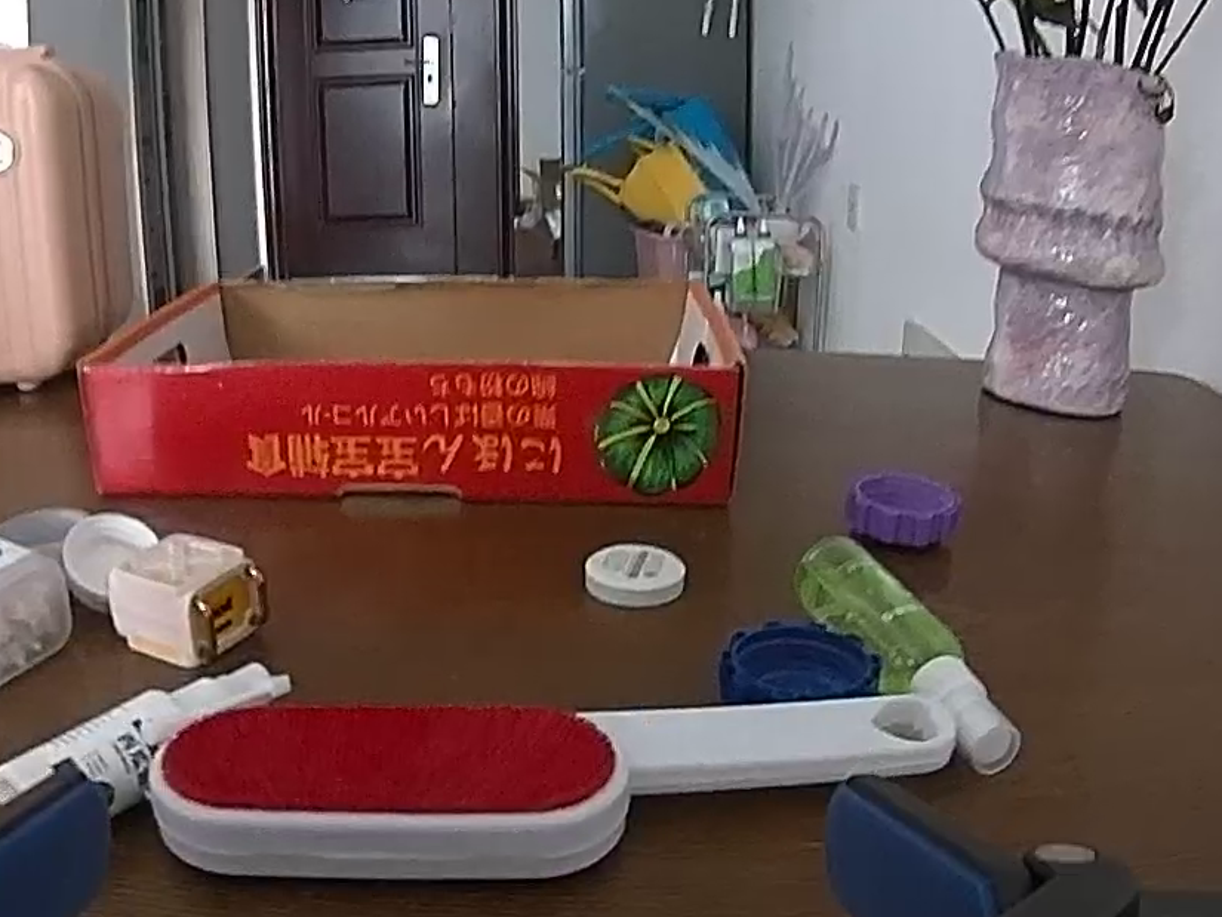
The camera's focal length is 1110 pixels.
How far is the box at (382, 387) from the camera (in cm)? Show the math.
Real span ≈ 31.9 cm
Endpoints: (80, 383), (741, 393)
Span in pixels = √((741 − 80)² + (393 − 383)²) = 661 px
Depth = focal length × real span ÷ span in pixels = 1110 × 31.9 ÷ 661 = 53.6 cm
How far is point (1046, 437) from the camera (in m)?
0.624
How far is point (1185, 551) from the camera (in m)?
0.461
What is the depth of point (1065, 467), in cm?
57.4
